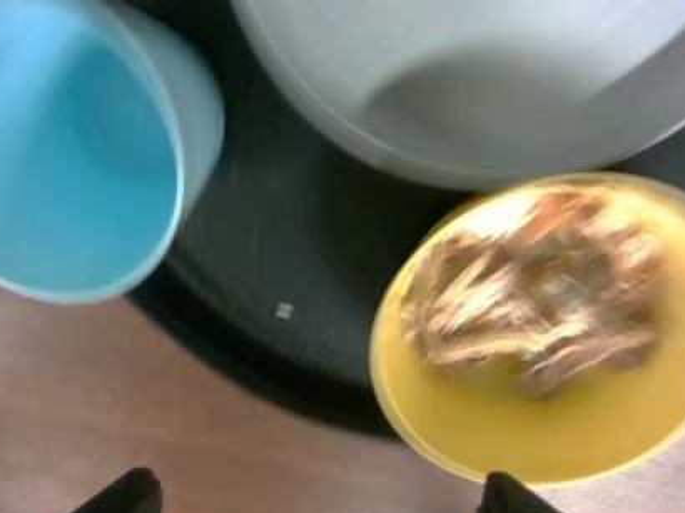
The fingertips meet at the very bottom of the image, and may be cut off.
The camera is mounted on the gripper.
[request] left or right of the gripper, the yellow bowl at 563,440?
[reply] Right.
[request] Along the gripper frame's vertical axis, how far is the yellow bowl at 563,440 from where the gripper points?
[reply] 7.4 centimetres down.
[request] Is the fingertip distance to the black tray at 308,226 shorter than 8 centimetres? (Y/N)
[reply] N.
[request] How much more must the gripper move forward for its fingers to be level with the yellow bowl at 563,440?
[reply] 10.8 centimetres.
